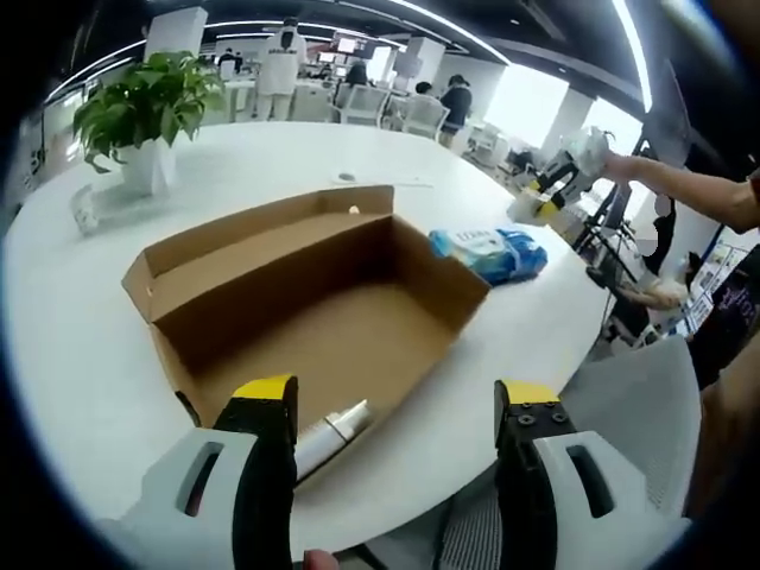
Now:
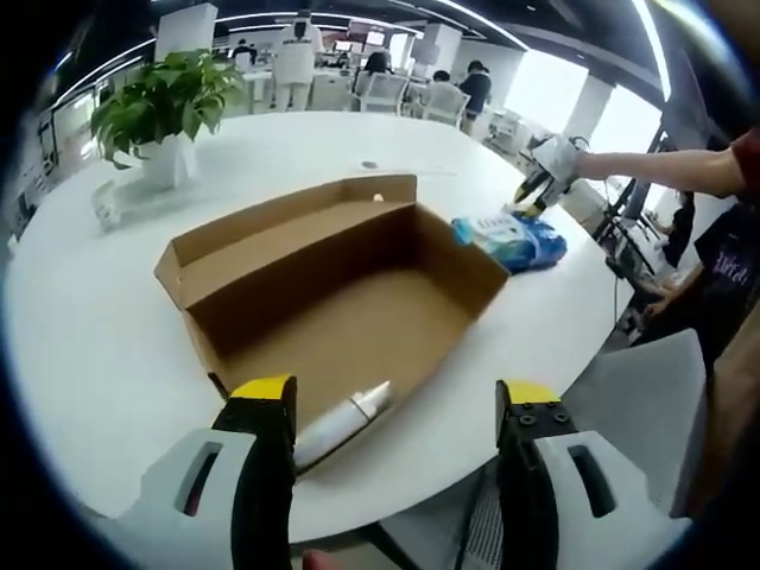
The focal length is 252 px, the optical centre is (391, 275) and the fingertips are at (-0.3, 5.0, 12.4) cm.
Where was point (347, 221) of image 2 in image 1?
[321, 233]
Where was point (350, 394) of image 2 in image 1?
[326, 415]
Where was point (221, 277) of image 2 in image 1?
[191, 289]
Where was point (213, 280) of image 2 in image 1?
[183, 293]
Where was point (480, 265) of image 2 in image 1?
[460, 278]
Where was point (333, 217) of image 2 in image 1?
[307, 229]
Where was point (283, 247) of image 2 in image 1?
[255, 259]
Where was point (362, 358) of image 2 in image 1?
[339, 375]
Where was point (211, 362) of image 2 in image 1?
[180, 380]
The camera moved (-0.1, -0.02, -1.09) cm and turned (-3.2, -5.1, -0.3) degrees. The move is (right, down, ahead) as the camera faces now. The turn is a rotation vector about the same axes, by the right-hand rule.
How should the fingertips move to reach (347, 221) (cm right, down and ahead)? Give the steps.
Same point in image 1: (321, 233)
Lens distortion: small
Without the rotation = (321, 233) rotated by (3.2, 5.1, 0.3) degrees = (344, 219)
Parallax in x = 344 - 347 = -3 px, too small to triangulate
Depth by eye ≈ 28.1 cm
Right of the camera ≈ -5.0 cm
Down from the camera ≈ -6.2 cm
From the fingertips = (right, down, depth) - fingertips = (-5.0, -6.2, 28.1) - (-0.3, 5.0, 12.4) = (-4.7, -11.2, 15.7) cm
Is that point where the fingertips would close? no
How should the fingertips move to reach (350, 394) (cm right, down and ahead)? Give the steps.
Same point in image 1: (326, 415)
Lens distortion: too large to triangulate
Depth by eye ≈ 22.4 cm
Right of the camera ≈ -4.0 cm
Down from the camera ≈ 11.6 cm
From the fingertips = (right, down, depth) - fingertips = (-4.0, 11.6, 22.4) - (-0.3, 5.0, 12.4) = (-3.7, 6.6, 10.0) cm
Is that point where the fingertips would close? no
